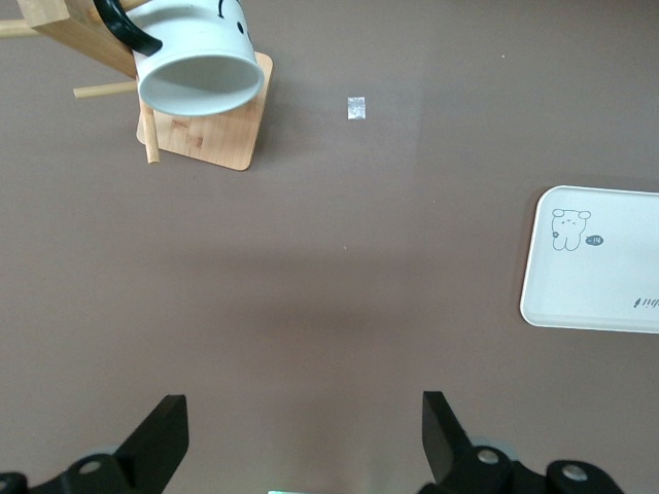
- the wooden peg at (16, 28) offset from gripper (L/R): Left by 19cm.
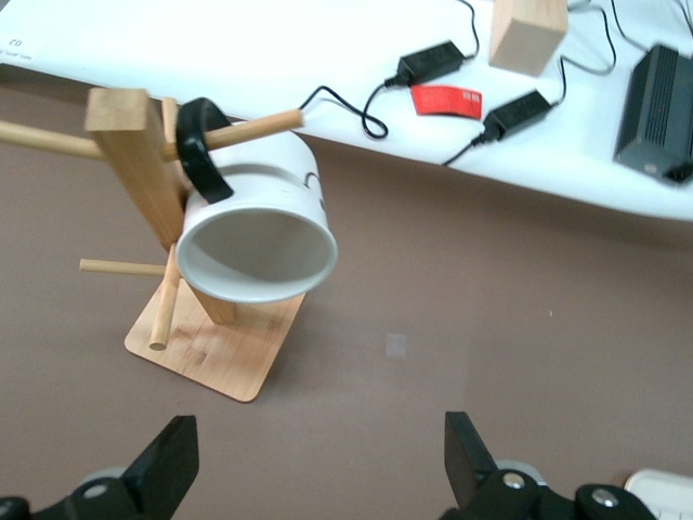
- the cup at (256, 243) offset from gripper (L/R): Left by 5cm.
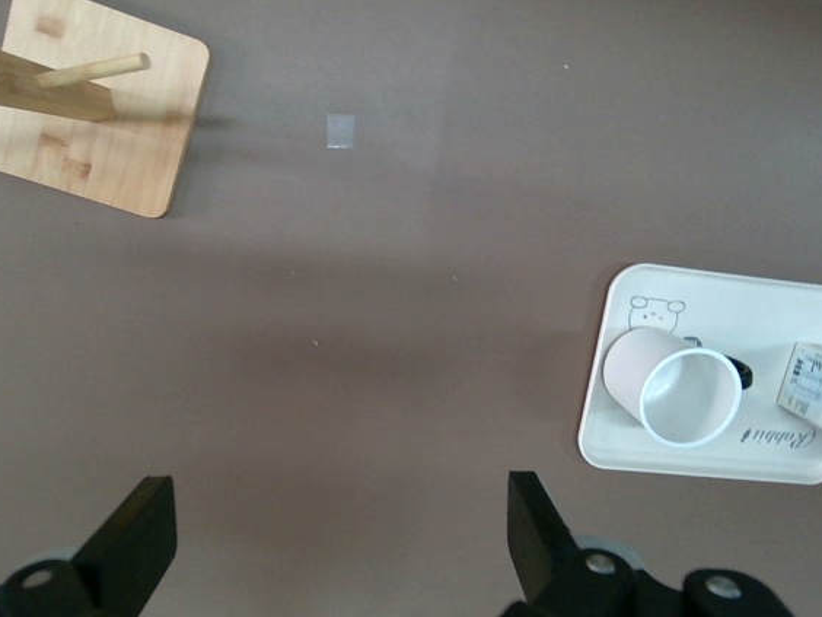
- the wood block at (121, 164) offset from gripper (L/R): Left by 22cm.
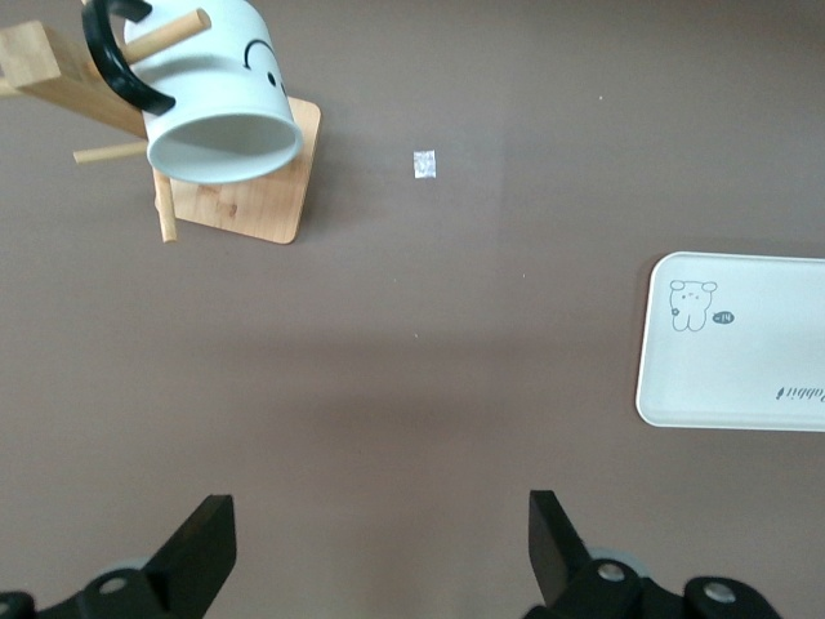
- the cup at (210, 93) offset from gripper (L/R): Left by 11cm.
